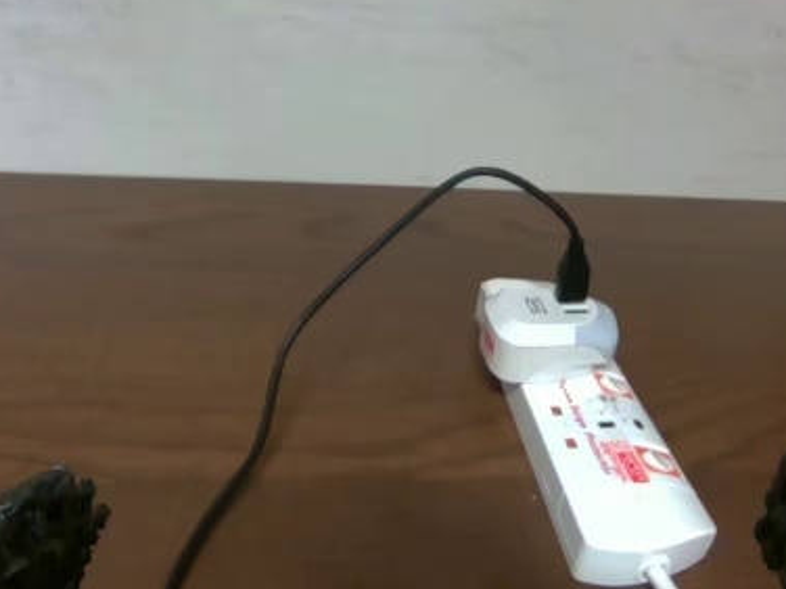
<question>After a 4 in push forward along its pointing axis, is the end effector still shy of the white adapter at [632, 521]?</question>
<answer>yes</answer>
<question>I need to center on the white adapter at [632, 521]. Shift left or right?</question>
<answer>The white adapter at [632, 521] lies to the gripper's right.</answer>
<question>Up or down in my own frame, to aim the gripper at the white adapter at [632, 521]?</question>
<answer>For pointing at the white adapter at [632, 521], the required vertical shift in the gripper's own frame is down.</answer>
